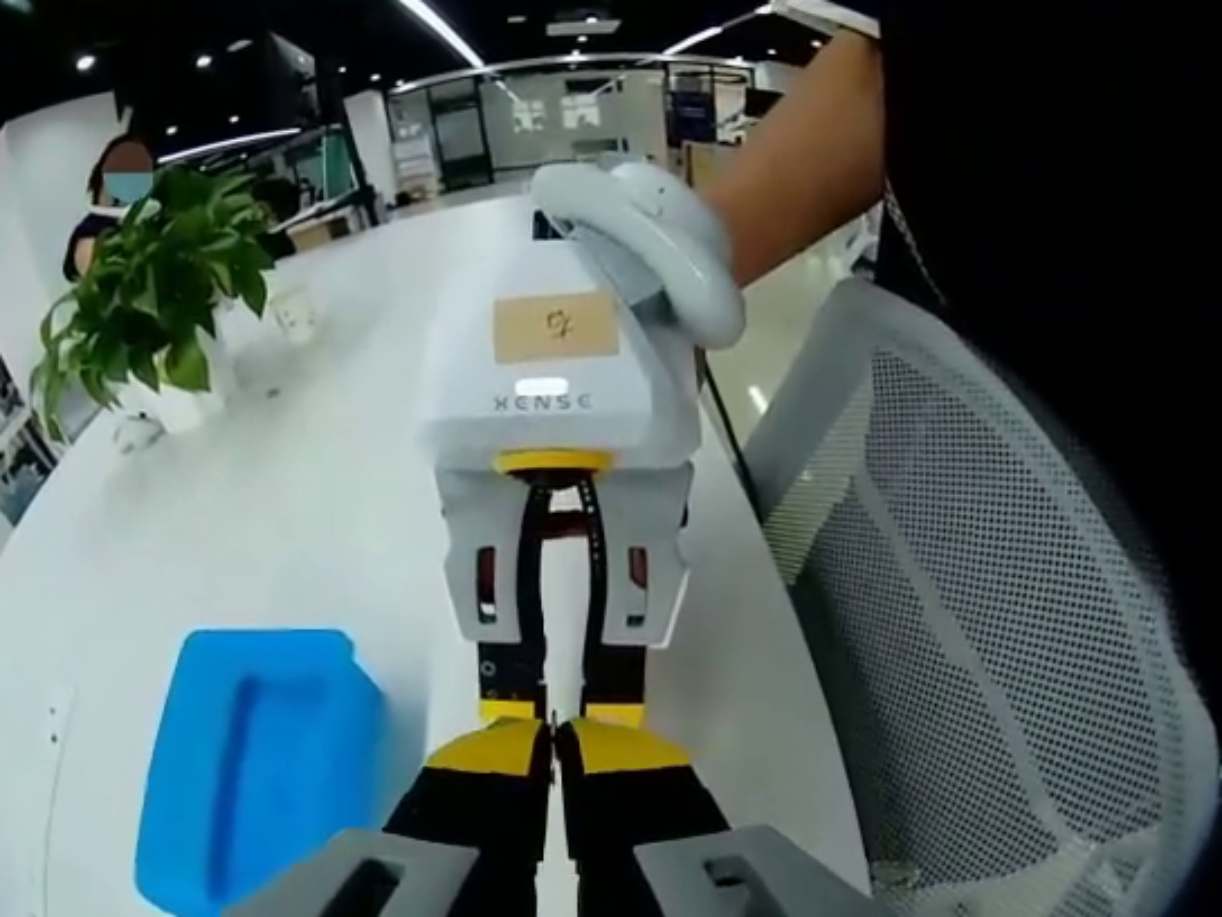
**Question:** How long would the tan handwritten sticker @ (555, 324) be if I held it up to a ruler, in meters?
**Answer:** 0.024m

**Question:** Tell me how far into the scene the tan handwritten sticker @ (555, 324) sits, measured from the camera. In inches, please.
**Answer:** 3.5in

